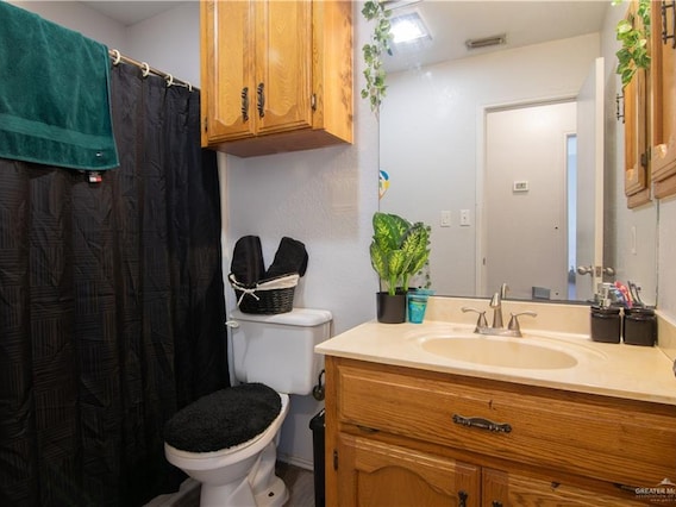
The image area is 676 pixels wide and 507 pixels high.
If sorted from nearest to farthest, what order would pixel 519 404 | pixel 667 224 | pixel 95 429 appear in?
pixel 519 404 → pixel 667 224 → pixel 95 429

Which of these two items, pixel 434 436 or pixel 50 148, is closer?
pixel 434 436

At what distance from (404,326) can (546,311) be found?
490 mm

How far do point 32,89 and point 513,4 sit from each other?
66.7 inches

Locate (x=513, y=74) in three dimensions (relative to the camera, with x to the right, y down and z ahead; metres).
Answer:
(0.65, -0.66, 1.42)

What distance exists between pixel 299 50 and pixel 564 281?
4.15 feet

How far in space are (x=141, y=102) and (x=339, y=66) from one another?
0.83m

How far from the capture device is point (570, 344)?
118 cm

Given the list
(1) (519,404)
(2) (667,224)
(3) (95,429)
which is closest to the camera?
(1) (519,404)

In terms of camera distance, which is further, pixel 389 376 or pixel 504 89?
pixel 504 89

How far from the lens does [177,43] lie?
214 cm

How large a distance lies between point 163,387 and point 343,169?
1.21m

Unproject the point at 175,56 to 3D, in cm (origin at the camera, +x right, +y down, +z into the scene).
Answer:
(-95, -114, 215)

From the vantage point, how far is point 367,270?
164 centimetres

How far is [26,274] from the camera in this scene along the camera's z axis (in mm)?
1151

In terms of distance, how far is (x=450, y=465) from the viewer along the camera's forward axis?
96 cm

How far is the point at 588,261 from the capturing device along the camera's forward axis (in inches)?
51.9

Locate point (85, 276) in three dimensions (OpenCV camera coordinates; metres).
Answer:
(-0.91, 0.08, 1.31)

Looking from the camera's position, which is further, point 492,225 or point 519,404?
point 492,225

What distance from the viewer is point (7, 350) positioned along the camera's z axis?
110 cm

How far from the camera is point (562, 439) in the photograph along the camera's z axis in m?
0.85

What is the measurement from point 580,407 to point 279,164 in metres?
1.48

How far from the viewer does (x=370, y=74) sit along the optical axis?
1.57 meters
